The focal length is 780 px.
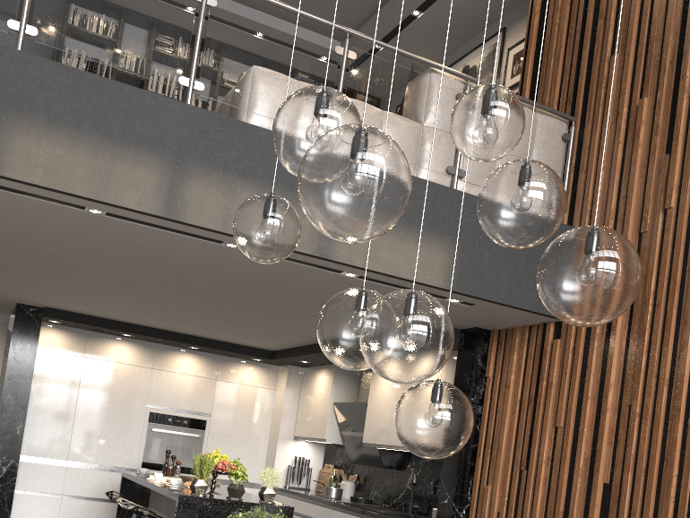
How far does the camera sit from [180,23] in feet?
14.3

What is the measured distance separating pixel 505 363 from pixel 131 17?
10.5 ft

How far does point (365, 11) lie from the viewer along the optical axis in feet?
27.4

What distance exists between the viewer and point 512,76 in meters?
7.31

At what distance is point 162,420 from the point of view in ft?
27.8

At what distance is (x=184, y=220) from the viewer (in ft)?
13.4

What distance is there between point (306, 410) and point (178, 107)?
5.11 m

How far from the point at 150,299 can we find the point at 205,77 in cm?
263

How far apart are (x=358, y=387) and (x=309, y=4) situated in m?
3.86

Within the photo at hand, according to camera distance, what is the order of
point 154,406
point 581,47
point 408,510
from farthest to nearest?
point 154,406
point 408,510
point 581,47

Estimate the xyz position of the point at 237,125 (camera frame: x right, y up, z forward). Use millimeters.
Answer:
(-567, 680, 4301)

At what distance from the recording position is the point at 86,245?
16.0 ft

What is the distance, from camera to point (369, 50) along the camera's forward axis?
28.4ft

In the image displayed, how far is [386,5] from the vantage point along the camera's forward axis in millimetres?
7972

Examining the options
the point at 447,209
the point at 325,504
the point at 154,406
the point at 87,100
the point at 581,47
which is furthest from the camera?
the point at 154,406

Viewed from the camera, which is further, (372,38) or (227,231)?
(372,38)

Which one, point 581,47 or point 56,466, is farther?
point 56,466

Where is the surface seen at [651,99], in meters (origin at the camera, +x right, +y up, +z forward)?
(1.81, 0.91, 4.96)

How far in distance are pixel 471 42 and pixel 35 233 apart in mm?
4947

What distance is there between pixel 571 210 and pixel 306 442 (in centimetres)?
467

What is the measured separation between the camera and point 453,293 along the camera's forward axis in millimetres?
4803

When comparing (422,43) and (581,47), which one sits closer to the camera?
(581,47)

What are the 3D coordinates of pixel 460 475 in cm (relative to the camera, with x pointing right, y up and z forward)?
(83, -153, 547)
